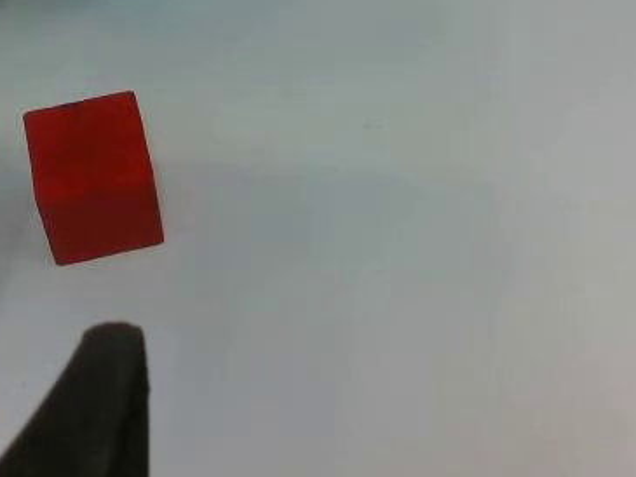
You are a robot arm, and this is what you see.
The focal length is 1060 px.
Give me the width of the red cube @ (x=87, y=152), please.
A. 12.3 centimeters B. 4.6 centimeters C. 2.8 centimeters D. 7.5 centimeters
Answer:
B
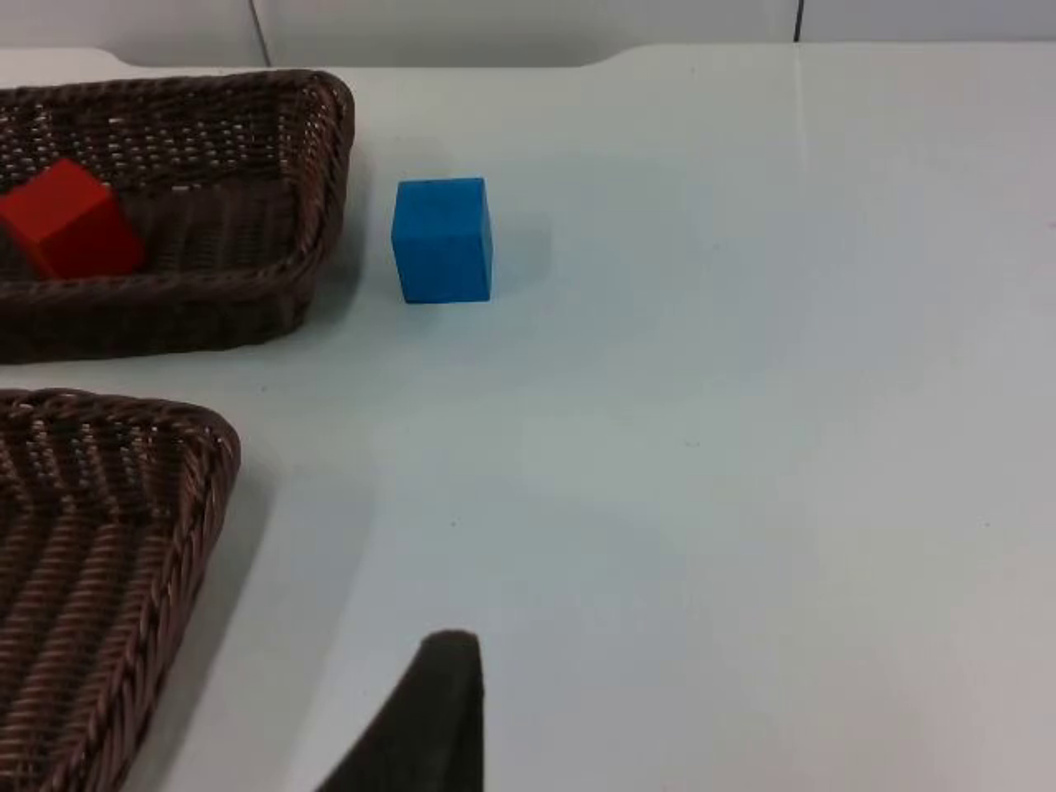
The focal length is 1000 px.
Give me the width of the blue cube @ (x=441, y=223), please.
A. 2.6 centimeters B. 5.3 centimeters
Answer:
B
